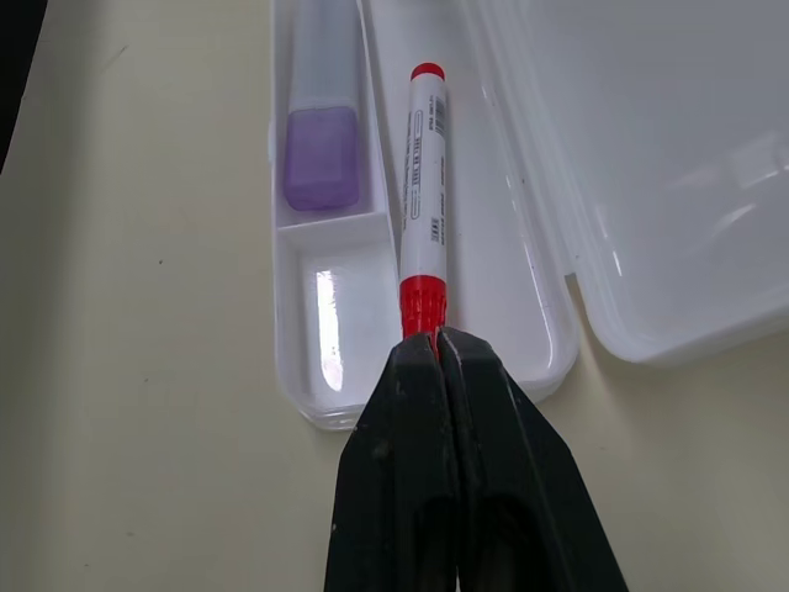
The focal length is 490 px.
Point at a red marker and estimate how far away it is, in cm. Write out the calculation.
Position in the image: (423, 249)
Endpoints: (403, 200), (444, 200)
Span in the image = 444 - 403 = 41 px
Actual span ≈ 1.3 cm
Depth = focal length × actual span / span in the image = 490 × 1.3 / 41 = 15.5 cm
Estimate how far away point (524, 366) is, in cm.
14.6
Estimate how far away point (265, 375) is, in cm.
15.5
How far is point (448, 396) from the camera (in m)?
0.07
